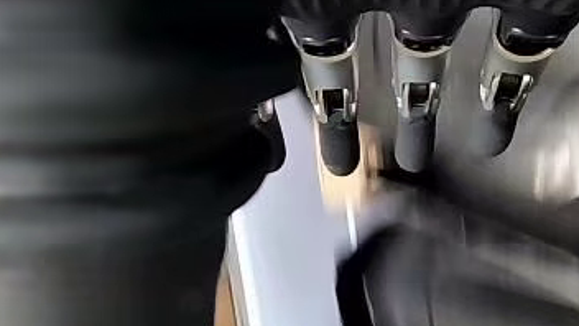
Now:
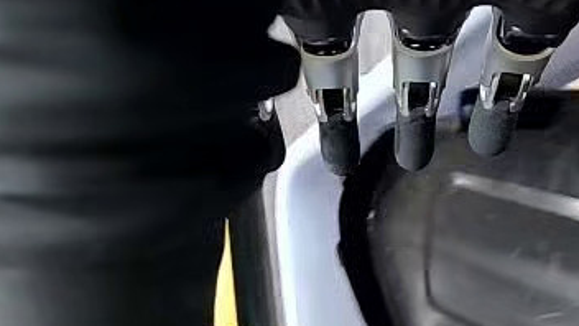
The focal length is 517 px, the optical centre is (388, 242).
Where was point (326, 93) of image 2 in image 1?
on the gripper
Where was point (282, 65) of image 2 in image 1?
on the gripper
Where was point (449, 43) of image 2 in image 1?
on the gripper
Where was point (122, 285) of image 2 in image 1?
on the gripper
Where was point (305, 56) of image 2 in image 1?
on the gripper
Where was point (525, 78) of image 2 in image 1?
on the gripper
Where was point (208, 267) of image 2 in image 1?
on the gripper
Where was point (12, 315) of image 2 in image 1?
on the gripper
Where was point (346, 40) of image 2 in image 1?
on the gripper
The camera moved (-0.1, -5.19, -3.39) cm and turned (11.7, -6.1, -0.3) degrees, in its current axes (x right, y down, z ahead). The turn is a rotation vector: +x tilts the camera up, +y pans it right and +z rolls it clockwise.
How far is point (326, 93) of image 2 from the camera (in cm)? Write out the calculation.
Match in image 1: it moves with the camera, so can't triangulate
Depth ≈ 14.2 cm
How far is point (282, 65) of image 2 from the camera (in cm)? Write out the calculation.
Match in image 1: it moves with the camera, so can't triangulate
Depth ≈ 6.4 cm
